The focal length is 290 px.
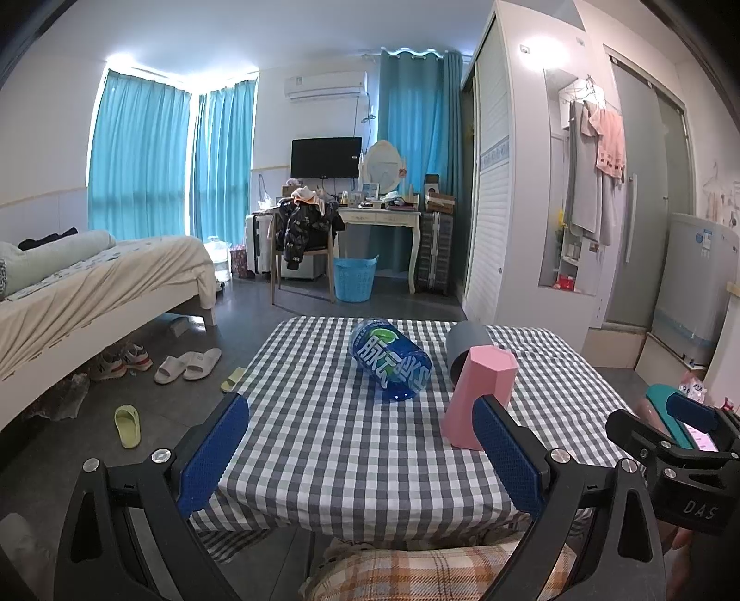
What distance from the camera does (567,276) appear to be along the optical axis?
1151 millimetres

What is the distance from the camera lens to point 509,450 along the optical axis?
74mm

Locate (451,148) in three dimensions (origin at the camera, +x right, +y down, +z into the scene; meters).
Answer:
(0.874, -1.614, 2.275)

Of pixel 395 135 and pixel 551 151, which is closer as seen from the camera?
pixel 551 151

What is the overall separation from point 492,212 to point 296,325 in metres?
1.394

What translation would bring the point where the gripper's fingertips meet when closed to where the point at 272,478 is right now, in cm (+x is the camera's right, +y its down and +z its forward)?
(-7.7, 10.9, 8.4)

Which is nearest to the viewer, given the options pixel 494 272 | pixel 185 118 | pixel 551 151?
pixel 551 151

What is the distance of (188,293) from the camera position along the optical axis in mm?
1410

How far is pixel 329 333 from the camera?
1.628ft

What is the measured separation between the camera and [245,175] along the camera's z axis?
2.880 metres

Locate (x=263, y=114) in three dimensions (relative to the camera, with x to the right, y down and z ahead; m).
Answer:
(-1.088, -2.300, 2.496)

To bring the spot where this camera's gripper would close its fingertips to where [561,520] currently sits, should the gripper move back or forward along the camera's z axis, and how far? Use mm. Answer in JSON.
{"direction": "back", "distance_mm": 91}

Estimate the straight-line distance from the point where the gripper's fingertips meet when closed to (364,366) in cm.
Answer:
23.3

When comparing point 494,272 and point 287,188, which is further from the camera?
point 287,188

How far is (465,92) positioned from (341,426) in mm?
3044

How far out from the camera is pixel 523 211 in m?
1.073

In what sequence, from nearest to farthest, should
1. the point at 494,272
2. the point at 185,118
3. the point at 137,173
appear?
the point at 494,272
the point at 137,173
the point at 185,118

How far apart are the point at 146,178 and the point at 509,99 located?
339.9 cm

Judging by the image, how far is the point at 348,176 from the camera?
2572 mm

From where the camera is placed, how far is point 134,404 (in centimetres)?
89.4

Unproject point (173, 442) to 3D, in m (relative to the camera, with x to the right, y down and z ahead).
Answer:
(-0.658, 0.444, 0.775)

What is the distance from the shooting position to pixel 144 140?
1.996m

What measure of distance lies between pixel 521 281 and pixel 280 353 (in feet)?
3.910

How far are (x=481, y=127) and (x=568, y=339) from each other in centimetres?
152.8

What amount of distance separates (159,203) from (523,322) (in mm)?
3658

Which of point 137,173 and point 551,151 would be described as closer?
point 551,151

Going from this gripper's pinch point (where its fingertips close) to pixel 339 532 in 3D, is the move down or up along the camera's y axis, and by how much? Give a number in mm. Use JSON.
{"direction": "down", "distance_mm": 155}
